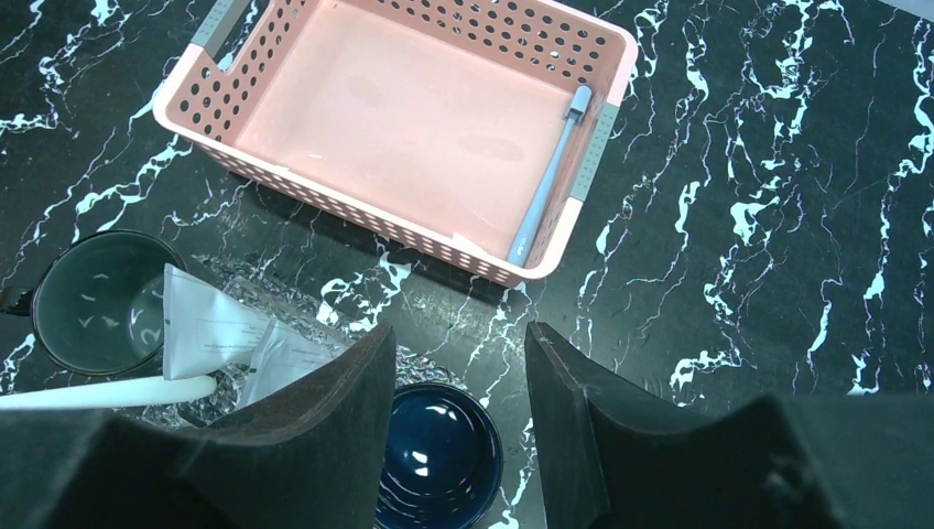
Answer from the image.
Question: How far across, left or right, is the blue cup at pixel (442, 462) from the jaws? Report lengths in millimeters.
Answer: Roughly 11 millimeters left for the blue cup at pixel (442, 462).

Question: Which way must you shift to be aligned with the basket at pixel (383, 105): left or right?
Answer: The answer is left.

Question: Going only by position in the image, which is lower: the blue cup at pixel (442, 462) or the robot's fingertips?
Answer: The blue cup at pixel (442, 462) is lower in the image.

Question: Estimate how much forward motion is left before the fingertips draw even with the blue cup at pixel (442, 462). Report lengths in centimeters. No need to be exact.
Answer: 3 centimeters or so.

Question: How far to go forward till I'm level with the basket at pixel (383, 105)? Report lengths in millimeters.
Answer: Around 299 millimeters forward.

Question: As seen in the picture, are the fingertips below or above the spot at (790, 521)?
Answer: The fingertips appear above the spot at (790, 521) in the picture.

